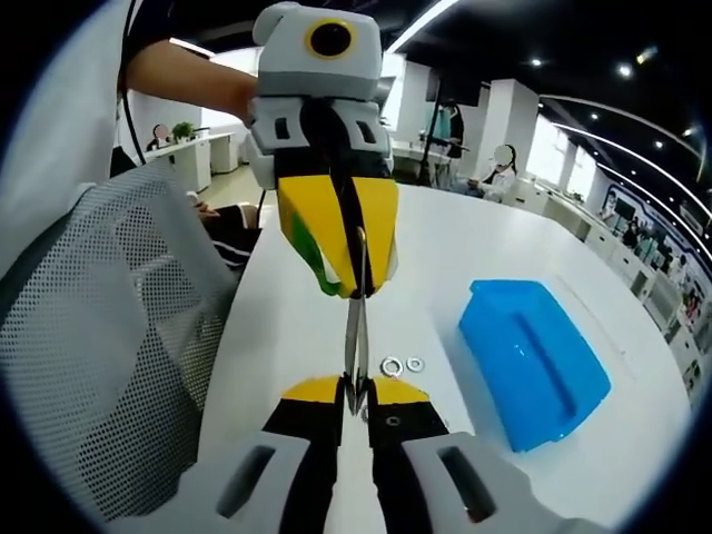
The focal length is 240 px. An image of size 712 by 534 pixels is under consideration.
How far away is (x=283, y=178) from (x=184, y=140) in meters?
3.821

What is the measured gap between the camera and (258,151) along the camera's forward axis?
0.293ft

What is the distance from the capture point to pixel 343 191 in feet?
0.321

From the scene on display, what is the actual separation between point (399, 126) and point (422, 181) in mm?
2257

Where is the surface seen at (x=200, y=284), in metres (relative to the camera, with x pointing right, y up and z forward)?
(-0.160, -0.012, 0.202)

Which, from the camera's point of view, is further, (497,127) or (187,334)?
(497,127)

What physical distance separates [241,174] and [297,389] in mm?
4082

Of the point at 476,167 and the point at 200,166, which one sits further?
the point at 476,167

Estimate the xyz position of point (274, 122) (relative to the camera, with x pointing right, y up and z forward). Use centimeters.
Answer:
(-4.3, 7.7, 9.8)

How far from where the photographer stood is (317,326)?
0.686ft

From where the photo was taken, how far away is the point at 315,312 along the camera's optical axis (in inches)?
8.78

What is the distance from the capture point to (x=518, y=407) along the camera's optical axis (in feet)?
0.416

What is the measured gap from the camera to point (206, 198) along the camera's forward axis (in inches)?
92.23

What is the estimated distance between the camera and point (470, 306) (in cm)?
21.0

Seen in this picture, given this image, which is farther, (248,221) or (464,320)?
(248,221)

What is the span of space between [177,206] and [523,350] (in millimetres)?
384

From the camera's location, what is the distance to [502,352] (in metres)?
0.159

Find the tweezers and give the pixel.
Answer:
[357, 334]
